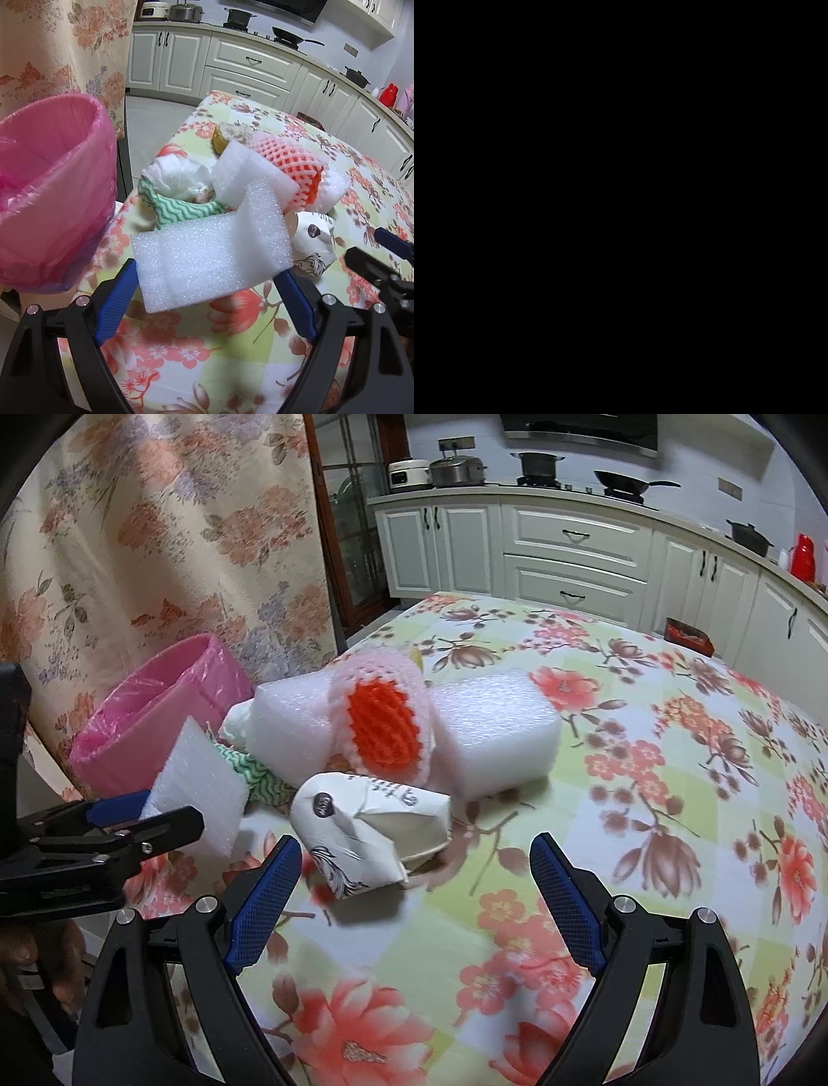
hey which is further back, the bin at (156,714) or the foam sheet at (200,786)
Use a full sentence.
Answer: Depth comparison of the bin at (156,714) and the foam sheet at (200,786): the farther is the bin.
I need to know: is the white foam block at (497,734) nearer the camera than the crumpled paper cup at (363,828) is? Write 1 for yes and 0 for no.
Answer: 0
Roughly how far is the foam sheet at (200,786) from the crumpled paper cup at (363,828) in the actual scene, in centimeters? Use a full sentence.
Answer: The distance separating the foam sheet at (200,786) and the crumpled paper cup at (363,828) is roughly 9.4 centimetres.
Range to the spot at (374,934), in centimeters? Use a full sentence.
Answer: The estimated depth of the spot at (374,934) from the camera is 15.2 centimetres.
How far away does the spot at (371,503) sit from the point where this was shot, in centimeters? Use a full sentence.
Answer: Measured from the camera, the spot at (371,503) is 143.4 centimetres away.
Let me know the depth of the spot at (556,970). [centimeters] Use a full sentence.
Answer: Measured from the camera, the spot at (556,970) is 12.3 centimetres away.
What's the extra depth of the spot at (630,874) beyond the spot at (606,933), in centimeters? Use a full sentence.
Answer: Seen from the camera, the spot at (630,874) lies further off than the spot at (606,933) by about 8.6 centimetres.
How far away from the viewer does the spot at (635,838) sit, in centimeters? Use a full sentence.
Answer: Measured from the camera, the spot at (635,838) is 16.1 centimetres away.
